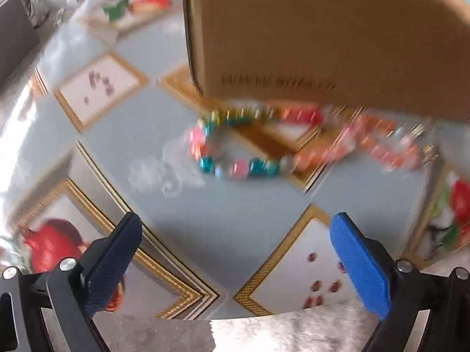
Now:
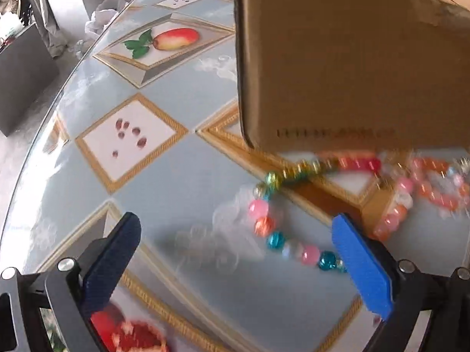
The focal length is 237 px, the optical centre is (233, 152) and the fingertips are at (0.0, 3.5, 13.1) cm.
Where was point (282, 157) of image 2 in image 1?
[228, 102]
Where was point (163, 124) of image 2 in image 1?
[129, 75]
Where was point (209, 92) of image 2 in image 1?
[172, 49]
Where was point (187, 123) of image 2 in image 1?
[150, 73]
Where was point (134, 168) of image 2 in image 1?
[102, 112]
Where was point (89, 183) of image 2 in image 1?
[63, 126]
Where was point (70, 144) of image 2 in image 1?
[48, 95]
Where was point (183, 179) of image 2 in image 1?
[141, 120]
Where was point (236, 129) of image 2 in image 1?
[189, 78]
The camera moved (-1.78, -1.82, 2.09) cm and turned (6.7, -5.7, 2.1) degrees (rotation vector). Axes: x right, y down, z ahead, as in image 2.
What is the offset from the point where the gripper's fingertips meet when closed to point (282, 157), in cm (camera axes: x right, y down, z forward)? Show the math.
Same point in image 1: (228, 102)
Lens distortion: small
Corrected for the turn = (228, 102) rotated by (-6.7, 5.7, -2.1) degrees = (250, 130)
Parallax in x = 250 − 282 = -32 px
Pixels from centre = 250 − 233 = 17 px
Depth = (focal length × move right − pixels from centre × move ahead) / parallax = (237 × (-1.78) − 17 × 2.09) / (-32) = (-421.86 − 35.53) / (-32) = -457.39 / (-32) = 14.3 cm
Right of the camera = (x − centre x) × depth / focal length = (282 − 233) × 14.3 / 237 = 3.0 cm
Down from the camera = (y − centre y) × depth / focal length = (157 − 152) × 14.3 / 237 = 0.3 cm
From the fingertips = (right, down, depth) − fingertips = (3.0, 0.3, 14.3) − (0.0, 3.5, 13.1) = (3.0, -3.2, 1.2) cm
If I closed now, would that point be between the fingertips? no
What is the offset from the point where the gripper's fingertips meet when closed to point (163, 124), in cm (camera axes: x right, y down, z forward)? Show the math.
Same point in image 1: (129, 75)
Lens distortion: too large to triangulate
Depth ≈ 16.3 cm
Right of the camera ≈ -5.0 cm
Down from the camera ≈ -2.0 cm
From the fingertips = (right, down, depth) − fingertips = (-5.0, -2.0, 16.3) − (0.0, 3.5, 13.1) = (-5.0, -5.5, 3.2) cm
If I closed now, would that point be between the fingertips? no
